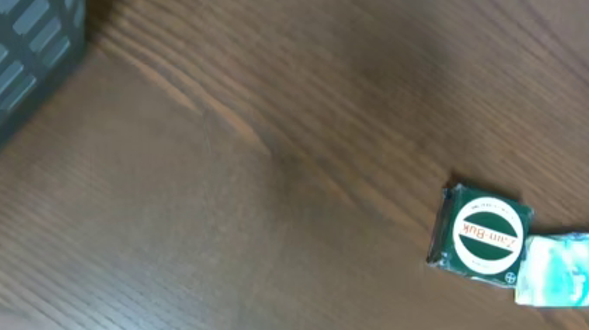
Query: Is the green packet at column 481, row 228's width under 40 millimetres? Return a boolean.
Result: False
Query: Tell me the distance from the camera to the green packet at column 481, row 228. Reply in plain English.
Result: The depth is 330 millimetres.
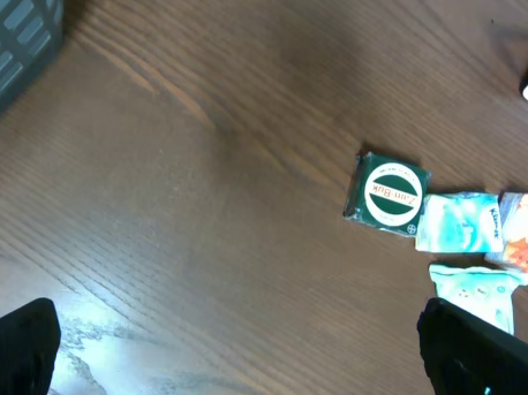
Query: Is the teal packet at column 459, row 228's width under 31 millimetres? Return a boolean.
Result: False
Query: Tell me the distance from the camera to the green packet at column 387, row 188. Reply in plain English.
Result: The depth is 330 millimetres.
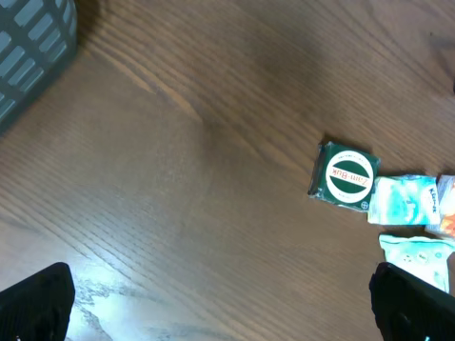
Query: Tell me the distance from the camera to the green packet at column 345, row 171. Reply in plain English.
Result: The depth is 330 millimetres.
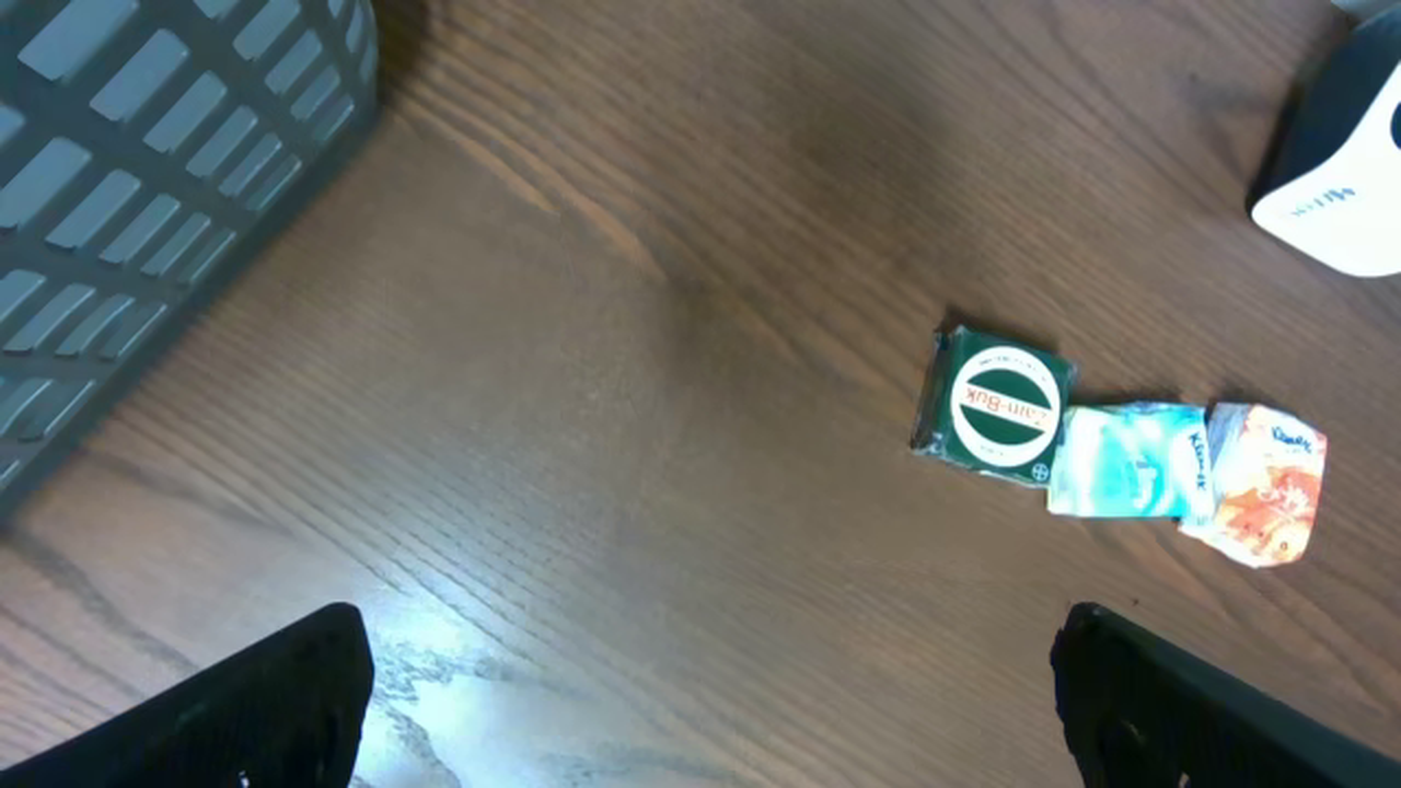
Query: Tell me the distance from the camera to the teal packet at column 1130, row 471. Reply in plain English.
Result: The depth is 332 millimetres.
